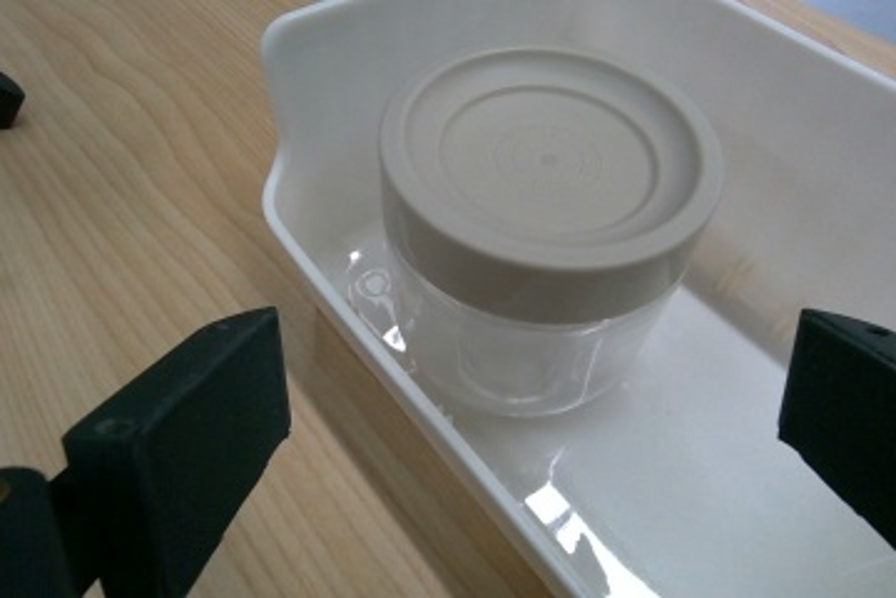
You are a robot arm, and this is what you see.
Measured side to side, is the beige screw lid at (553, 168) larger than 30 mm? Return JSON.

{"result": true}

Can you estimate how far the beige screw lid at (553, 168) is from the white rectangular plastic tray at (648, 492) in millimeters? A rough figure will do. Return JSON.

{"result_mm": 104}

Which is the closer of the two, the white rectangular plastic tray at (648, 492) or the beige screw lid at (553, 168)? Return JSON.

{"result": "beige screw lid"}

